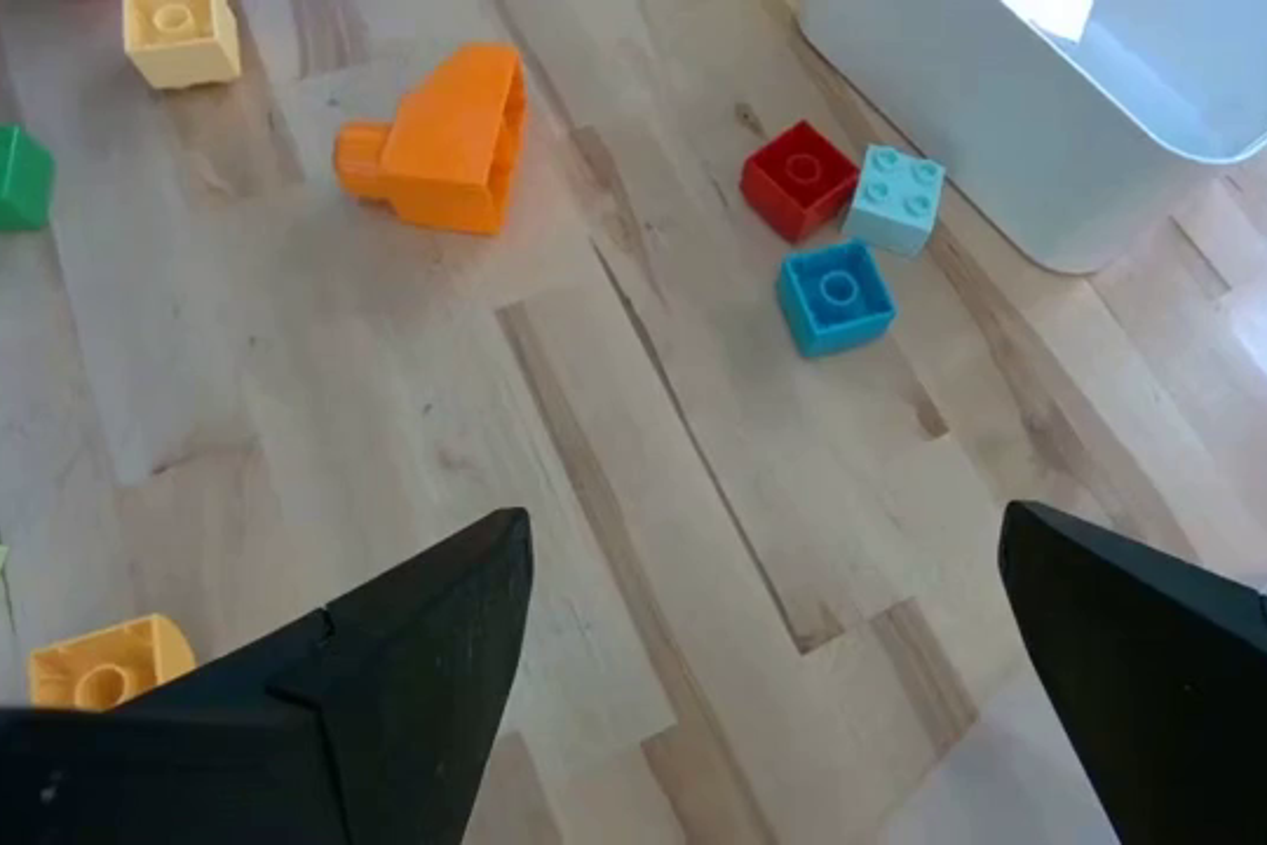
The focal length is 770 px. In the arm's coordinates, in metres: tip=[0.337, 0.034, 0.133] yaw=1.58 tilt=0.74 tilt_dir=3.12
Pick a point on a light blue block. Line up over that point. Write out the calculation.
Light blue block: at (895, 203)
Spot straight below the gripper: (729, 646)
Error right in the image ~ 0.061 m
Error up in the image ~ 0.159 m
Image right, in the arm's axes = (cos(yaw), sin(yaw)) = (cos(1.58), sin(1.58)) = (-0.009, 1.000)
Image up, in the arm's axes = (-sin(yaw), cos(yaw)) = (-1.000, -0.009)
Move = error right * image right + error up * image up = 0.061 * (-0.009, 1.000) + 0.159 * (-1.000, -0.009) = (-0.160, 0.060) m
New position = tip + move = (0.337, 0.034) + (-0.160, 0.060) = (0.177, 0.094) m
Length of the move = sqrt((-0.160)**2 + 0.060**2) = 0.171 m
Lined up to begin with (within 0.02 m)? 0.171 >= 0.02, so no
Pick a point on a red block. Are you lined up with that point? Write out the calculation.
Red block: at (801, 174)
Spot straight below the gripper: (729, 646)
Error right in the image ~ 0.027 m
Error up in the image ~ 0.172 m
Image right, in the arm's axes = (cos(yaw), sin(yaw)) = (cos(1.58), sin(1.58)) = (-0.009, 1.000)
Image up, in the arm's axes = (-sin(yaw), cos(yaw)) = (-1.000, -0.009)
Move = error right * image right + error up * image up = 0.027 * (-0.009, 1.000) + 0.172 * (-1.000, -0.009) = (-0.172, 0.025) m
New position = tip + move = (0.337, 0.034) + (-0.172, 0.025) = (0.165, 0.059) m
Length of the move = sqrt((-0.172)**2 + 0.025**2) = 0.174 m
Lined up (within 0.02 m)? 0.174 >= 0.02, so no
